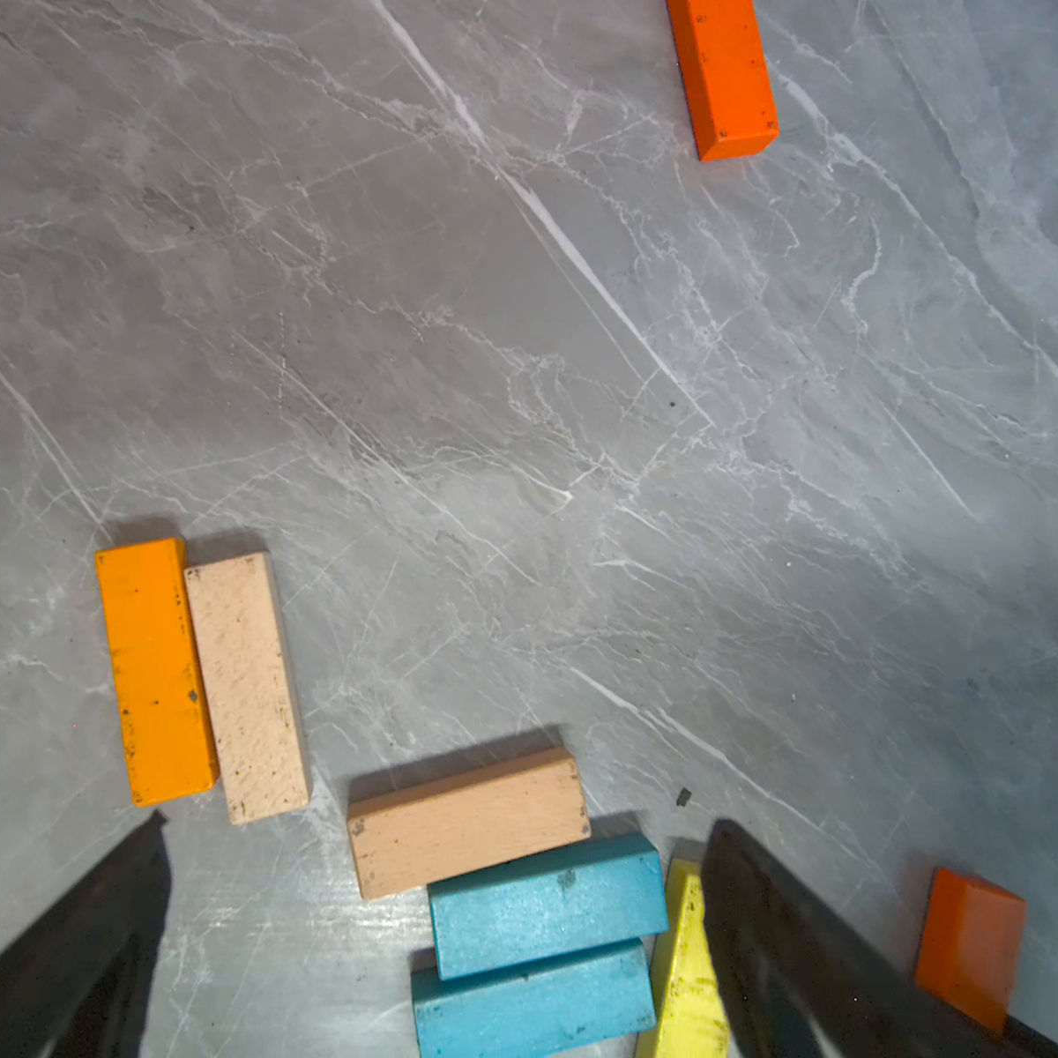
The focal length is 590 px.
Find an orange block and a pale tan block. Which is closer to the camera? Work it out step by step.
Orange block: at (973, 927), depth ~ 23.8 cm
Pale tan block: at (233, 592), depth ~ 21.6 cm
Depths: 21.6 < 23.8
Closer to the camera: pale tan block
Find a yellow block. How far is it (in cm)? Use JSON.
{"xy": [685, 1004], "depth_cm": 22.5}
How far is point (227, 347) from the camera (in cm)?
23.5
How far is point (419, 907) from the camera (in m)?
0.231
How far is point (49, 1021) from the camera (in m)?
0.064
